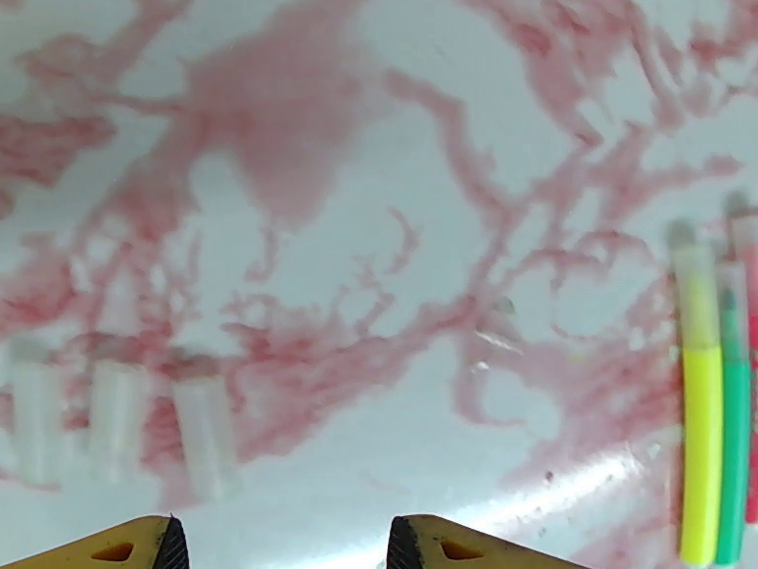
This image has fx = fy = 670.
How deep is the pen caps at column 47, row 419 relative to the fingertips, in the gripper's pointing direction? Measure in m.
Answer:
0.082m.
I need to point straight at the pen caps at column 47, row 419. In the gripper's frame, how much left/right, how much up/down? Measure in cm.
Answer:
Left: 6.4cm and down: 5.9cm.
